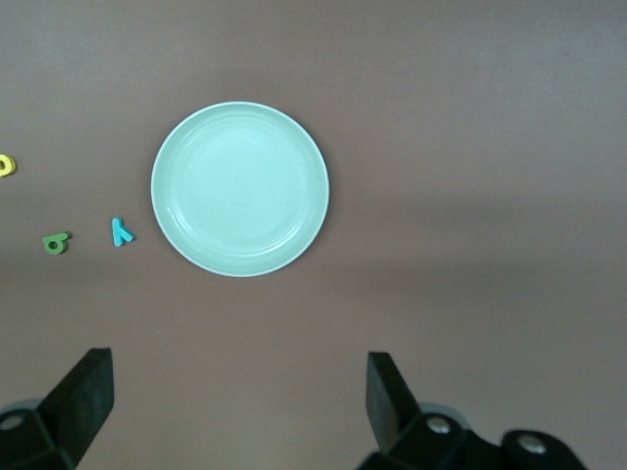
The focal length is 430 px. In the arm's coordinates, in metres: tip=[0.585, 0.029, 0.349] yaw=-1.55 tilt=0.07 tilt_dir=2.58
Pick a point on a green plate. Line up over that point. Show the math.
Green plate: at (240, 180)
Spot straight below the gripper: (271, 203)
Error right in the image ≈ -0.034 m
Error up in the image ≈ 0.027 m
Image right, in the arm's axes = (cos(yaw), sin(yaw)) = (cos(-1.55), sin(-1.55)) = (0.021, -1.000)
Image up, in the arm's axes = (-sin(yaw), cos(yaw)) = (1.000, 0.021)
Move = error right × image right + error up × image up = -0.034 × (0.021, -1.000) + 0.027 × (1.000, 0.021) = (0.026, 0.035) m
Goal = tip + move = (0.585, 0.029) + (0.026, 0.035) = (0.611, 0.064) m
Distance to move = √(0.026² + 0.035²) = 0.044 m
Already lined up (within 0.02 m)? 0.044 ≥ 0.02, so no
